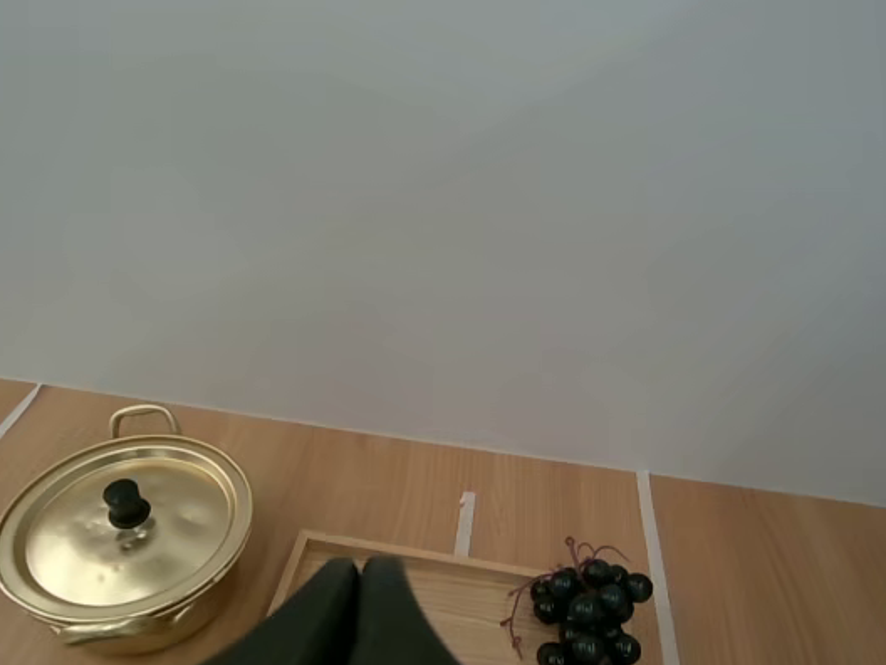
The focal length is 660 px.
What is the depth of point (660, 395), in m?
0.571
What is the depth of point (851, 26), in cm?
37.7
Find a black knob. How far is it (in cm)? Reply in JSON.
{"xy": [128, 509], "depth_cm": 44.0}
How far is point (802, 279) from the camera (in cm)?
48.2
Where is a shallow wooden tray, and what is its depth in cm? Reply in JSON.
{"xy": [460, 593], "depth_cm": 50.3}
